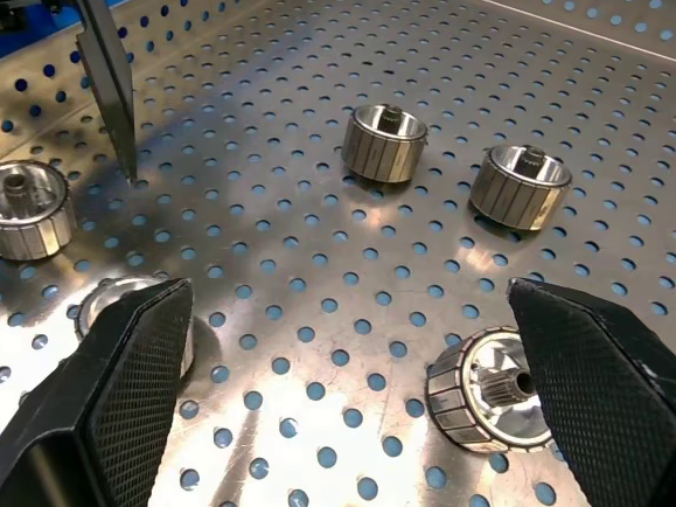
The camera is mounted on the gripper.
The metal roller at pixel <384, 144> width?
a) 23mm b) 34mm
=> b
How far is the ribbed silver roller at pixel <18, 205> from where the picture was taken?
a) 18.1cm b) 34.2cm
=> a
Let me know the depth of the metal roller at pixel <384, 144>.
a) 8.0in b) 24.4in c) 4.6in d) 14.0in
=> a
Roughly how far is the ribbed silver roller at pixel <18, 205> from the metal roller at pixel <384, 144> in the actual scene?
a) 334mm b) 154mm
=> b
